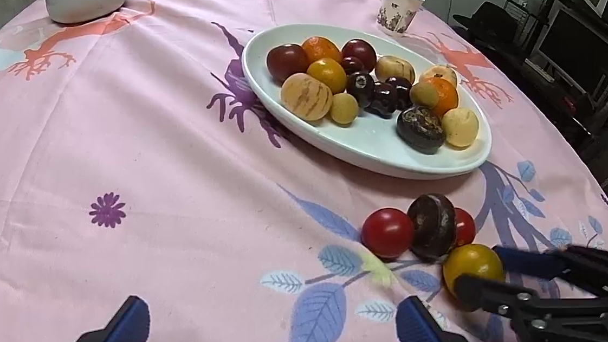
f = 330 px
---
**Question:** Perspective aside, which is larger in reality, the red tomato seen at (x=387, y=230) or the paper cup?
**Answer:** The paper cup.

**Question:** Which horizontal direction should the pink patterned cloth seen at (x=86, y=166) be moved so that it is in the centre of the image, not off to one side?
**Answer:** Right.

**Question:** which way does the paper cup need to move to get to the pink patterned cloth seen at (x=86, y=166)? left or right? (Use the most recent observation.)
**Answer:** Left.

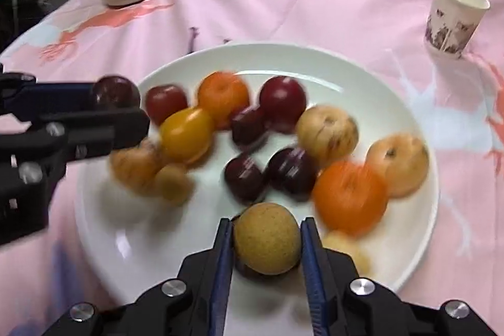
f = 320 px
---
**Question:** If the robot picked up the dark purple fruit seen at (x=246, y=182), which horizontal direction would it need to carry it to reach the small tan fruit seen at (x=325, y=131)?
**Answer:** Right.

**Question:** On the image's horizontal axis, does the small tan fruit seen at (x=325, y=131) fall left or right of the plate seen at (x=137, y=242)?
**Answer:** Right.

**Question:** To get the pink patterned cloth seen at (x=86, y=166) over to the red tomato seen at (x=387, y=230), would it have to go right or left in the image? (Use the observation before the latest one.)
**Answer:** Right.

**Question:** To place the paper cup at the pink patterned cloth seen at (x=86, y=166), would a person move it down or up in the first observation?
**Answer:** Down.

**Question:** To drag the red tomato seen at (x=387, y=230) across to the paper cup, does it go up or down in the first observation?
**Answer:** Up.

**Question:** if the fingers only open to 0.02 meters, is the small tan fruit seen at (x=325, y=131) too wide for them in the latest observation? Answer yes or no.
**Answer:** Yes.

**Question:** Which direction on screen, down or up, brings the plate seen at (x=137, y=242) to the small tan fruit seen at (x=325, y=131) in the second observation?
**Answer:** Up.

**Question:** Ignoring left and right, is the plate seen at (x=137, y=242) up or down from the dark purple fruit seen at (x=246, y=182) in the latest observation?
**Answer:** Down.

